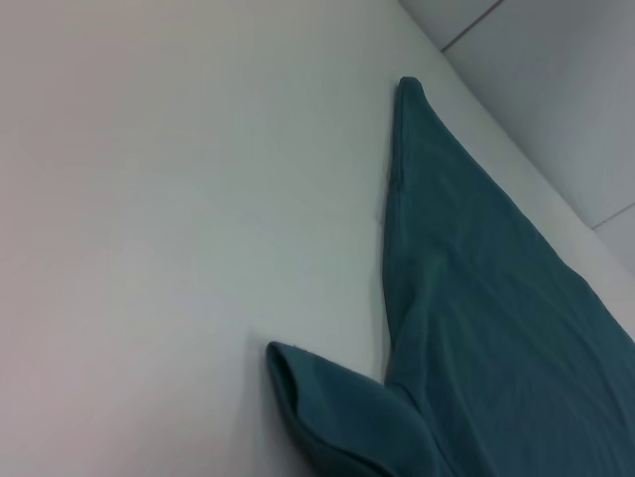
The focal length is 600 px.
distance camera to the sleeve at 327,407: 9 inches
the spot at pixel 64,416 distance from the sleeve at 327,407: 4 inches
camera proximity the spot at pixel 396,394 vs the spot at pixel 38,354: The spot at pixel 38,354
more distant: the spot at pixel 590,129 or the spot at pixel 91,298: The spot at pixel 590,129
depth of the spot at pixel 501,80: 35 inches
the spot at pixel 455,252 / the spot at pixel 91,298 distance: 12 inches
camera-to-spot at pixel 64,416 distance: 6 inches
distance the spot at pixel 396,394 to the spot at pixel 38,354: 6 inches
